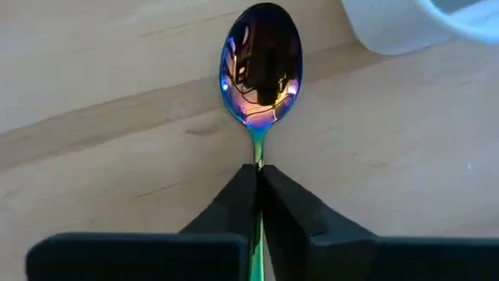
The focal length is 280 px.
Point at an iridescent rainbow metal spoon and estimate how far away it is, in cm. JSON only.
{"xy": [260, 76], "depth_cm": 10.3}
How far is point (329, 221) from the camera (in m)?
0.062
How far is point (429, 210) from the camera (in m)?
0.111
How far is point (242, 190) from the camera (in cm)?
7.9
